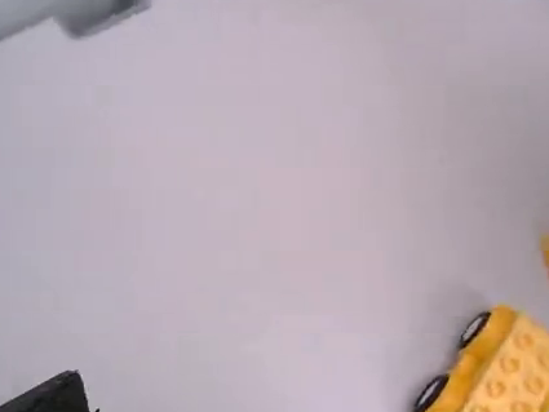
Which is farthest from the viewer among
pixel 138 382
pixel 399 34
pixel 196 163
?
pixel 399 34

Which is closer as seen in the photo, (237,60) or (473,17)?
(237,60)

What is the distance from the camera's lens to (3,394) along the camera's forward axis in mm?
267

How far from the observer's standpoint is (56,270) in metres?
0.299

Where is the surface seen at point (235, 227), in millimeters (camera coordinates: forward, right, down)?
(319, -23, 14)

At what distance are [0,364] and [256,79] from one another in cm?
23.9

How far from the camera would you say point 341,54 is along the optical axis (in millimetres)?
395

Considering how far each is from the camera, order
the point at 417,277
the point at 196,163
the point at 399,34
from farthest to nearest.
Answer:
the point at 399,34 → the point at 196,163 → the point at 417,277

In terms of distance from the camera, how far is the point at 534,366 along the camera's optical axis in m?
0.251

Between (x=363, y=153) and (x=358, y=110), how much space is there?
37 millimetres

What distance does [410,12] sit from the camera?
425 mm

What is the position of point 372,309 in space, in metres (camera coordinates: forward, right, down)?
(0.301, 0.060, 0.063)

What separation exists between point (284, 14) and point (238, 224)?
0.623 feet

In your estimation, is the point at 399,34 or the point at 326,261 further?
the point at 399,34

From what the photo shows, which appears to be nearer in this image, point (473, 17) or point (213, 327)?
point (213, 327)

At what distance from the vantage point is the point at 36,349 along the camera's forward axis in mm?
278

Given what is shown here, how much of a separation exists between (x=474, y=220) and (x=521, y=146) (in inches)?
3.23

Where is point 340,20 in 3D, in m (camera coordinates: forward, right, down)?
(0.413, 0.054, -0.153)

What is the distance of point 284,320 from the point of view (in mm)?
294

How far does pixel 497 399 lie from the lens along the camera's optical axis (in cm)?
24.1

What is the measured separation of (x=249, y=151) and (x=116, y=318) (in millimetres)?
134

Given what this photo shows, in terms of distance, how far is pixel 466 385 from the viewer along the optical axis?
254 mm

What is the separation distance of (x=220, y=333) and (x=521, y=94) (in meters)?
0.302
